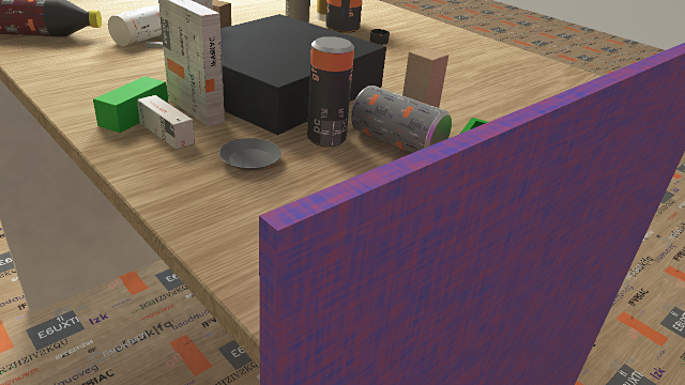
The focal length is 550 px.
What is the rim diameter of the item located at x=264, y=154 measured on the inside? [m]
0.073 meters.
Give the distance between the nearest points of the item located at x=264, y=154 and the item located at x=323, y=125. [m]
0.053 meters.
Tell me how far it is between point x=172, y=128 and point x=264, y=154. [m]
0.117 meters.
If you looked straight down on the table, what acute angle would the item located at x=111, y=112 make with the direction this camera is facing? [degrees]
21°.
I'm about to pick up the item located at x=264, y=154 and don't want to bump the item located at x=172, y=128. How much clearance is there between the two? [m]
0.045 meters.
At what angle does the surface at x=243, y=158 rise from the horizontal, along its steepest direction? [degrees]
0°.
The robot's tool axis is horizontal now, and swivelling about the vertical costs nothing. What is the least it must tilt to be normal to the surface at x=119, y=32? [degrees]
0°.
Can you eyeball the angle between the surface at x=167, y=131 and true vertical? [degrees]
0°.
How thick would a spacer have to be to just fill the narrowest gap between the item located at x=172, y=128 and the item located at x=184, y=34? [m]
0.040 meters.
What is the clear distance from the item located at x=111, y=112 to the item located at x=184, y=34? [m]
0.013 meters.
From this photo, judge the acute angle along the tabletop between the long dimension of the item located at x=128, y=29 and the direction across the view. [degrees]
61°.
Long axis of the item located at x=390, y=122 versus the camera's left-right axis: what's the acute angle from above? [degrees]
37°.
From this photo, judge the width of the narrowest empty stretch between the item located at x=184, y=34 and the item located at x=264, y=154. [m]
0.070 meters.
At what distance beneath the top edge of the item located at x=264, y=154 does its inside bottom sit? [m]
0.009 meters.
